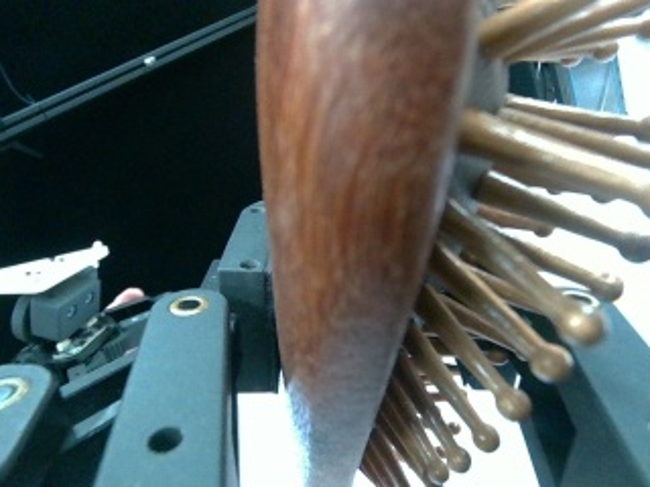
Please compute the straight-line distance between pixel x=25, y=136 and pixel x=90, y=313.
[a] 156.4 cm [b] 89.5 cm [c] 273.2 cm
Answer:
b
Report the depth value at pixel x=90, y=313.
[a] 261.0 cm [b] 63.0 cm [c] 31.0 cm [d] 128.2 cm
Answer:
c
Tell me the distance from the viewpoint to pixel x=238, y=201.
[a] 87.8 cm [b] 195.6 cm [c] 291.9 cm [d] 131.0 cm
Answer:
d
